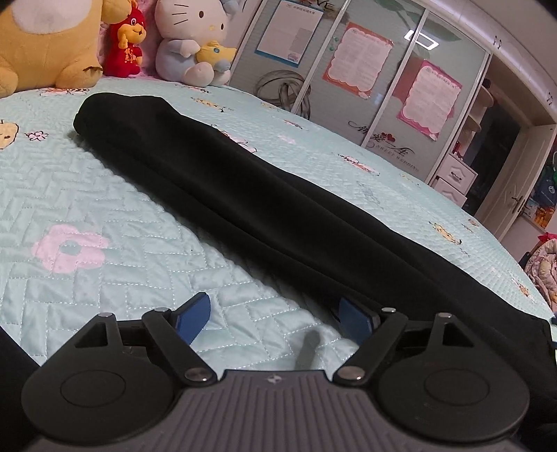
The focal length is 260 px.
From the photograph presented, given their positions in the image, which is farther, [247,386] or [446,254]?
[446,254]

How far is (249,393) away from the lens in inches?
2.29

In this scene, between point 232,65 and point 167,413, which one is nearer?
point 167,413

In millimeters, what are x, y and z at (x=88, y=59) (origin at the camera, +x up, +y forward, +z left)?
(452, 410, 477)

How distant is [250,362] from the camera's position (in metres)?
0.130

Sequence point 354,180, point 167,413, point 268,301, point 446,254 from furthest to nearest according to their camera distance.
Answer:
point 354,180 > point 446,254 > point 268,301 > point 167,413

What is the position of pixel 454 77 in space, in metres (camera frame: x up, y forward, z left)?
(1.434, 1.574, -1.623)

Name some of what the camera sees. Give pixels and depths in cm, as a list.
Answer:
- bed (104, 216): 16.6 cm
- black garment (243, 194): 22.3 cm

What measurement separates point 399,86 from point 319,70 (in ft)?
2.395

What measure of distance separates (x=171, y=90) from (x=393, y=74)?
198.8 centimetres

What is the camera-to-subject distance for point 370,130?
81.15 inches

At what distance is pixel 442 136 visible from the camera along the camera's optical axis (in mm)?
1869

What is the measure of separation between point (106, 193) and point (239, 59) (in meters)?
2.468

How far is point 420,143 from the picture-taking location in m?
1.968

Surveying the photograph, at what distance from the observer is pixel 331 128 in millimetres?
2167

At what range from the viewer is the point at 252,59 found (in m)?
2.001

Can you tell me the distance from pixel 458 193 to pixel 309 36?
201.3cm

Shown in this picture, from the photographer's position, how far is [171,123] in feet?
0.804
